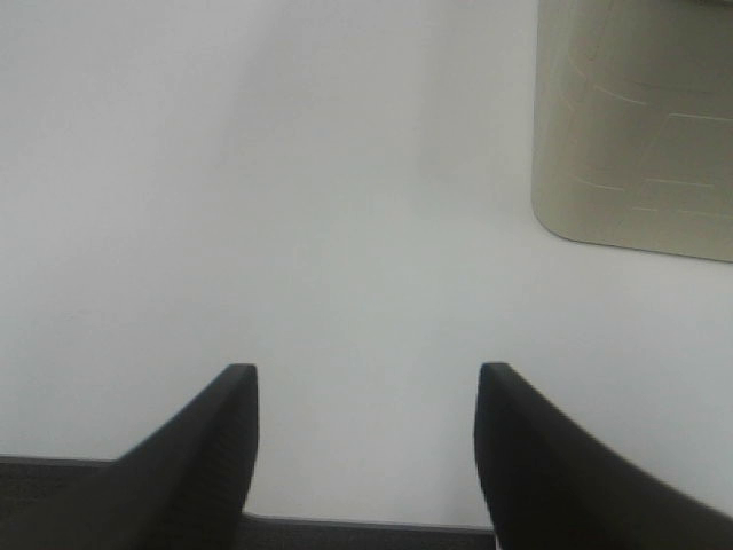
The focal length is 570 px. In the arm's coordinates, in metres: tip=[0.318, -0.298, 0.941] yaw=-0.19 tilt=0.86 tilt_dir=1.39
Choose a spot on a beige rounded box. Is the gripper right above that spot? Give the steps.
Beige rounded box: at (636, 127)
Where the gripper would land: (359, 500)
Offset right in the image: about 0.133 m
Offset up in the image: about 0.157 m
Image right, in the arm's axes = (cos(yaw), sin(yaw)) = (cos(-0.19), sin(-0.19)) = (0.982, -0.189)
Image up, in the arm's axes = (-sin(yaw), cos(yaw)) = (0.189, 0.982)
Move = offset right * image right + offset up * image up = 0.133 * (0.982, -0.189) + 0.157 * (0.189, 0.982) = (0.160, 0.129) m
New position = tip + move = (0.318, -0.298) + (0.160, 0.129) = (0.478, -0.169) m
Distance to move = sqrt(0.160^2 + 0.129^2) = 0.206 m
Lined up (within 0.02 m)? 0.206 >= 0.02, so no
